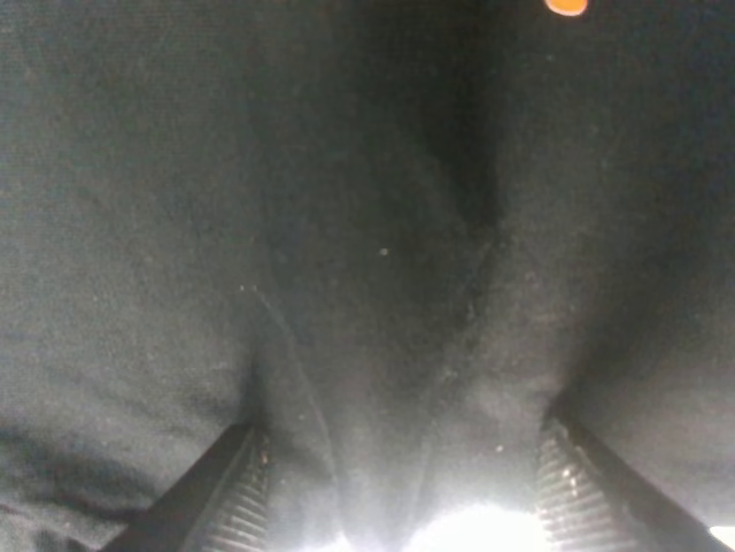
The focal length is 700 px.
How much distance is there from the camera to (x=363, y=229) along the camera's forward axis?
102mm

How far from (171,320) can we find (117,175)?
0.080 feet

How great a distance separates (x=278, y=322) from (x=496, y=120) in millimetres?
46

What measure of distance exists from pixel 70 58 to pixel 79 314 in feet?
0.14

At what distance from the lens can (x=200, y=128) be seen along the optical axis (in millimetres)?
99

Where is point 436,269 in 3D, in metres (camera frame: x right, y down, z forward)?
(0.011, 0.000, 0.104)

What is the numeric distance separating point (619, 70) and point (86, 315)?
0.09 metres

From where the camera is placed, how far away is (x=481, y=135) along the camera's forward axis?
0.09m

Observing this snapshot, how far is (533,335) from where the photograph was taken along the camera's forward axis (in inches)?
4.27

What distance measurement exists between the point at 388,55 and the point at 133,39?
0.04 m

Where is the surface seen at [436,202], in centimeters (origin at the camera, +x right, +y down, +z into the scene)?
(1.0, -1.0, 9.9)

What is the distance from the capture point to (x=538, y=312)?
10.6 centimetres

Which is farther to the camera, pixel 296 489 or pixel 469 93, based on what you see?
pixel 296 489

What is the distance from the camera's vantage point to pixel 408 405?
4.58 inches

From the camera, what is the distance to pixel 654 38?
8.9cm

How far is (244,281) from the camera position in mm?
109

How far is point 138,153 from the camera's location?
10.2 centimetres

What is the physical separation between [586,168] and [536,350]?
0.03 m

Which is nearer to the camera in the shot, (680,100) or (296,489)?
(680,100)

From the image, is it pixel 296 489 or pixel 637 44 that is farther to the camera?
pixel 296 489

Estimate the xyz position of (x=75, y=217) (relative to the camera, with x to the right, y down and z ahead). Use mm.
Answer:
(-45, -8, 108)
